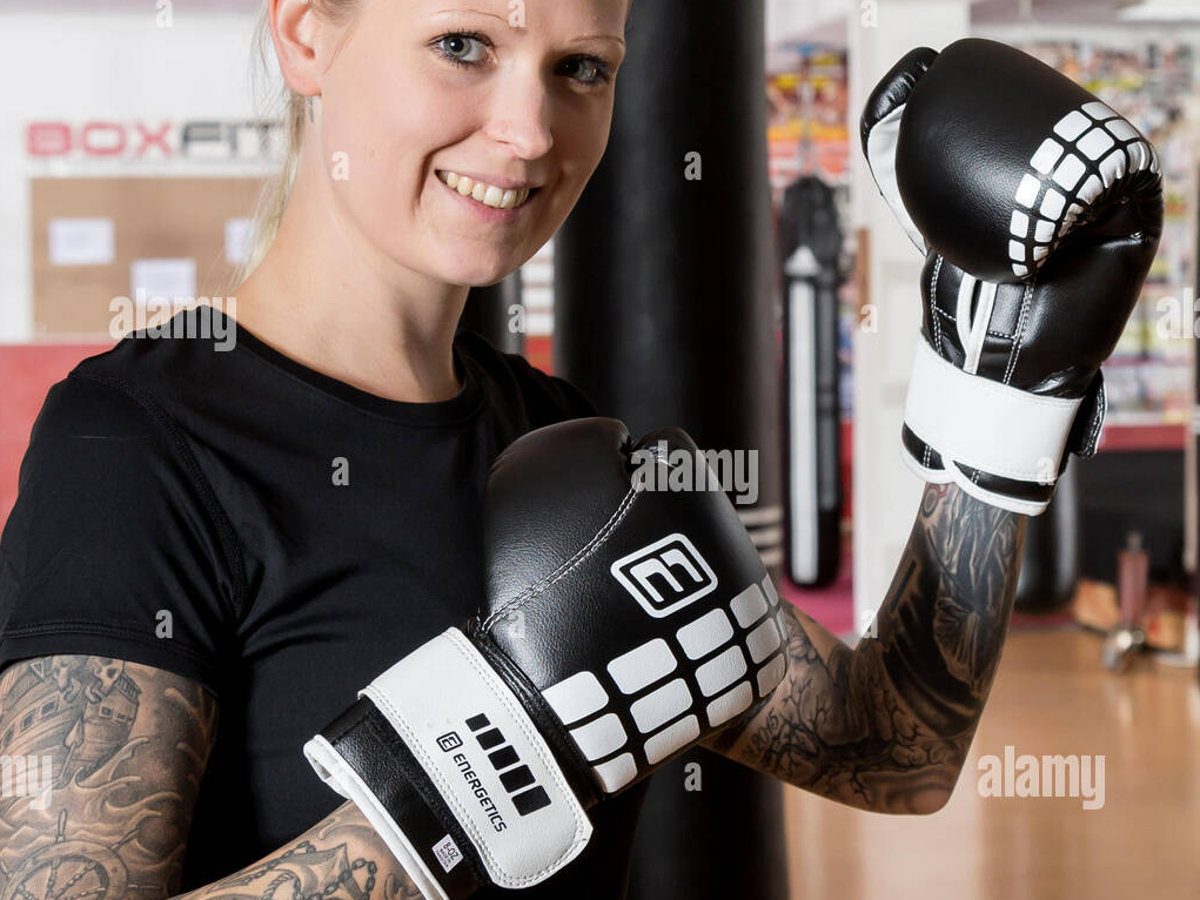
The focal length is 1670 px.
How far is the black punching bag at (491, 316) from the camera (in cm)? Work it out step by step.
Opposite edges: (518, 269), (517, 354)
Actual size ≈ 11.6 cm
Apparent size = √((518 − 517)² + (354 − 269)²) = 85 px
Depth = focal length × actual size ÷ apparent size = 1670 × 11.6 ÷ 85 = 227.9 cm
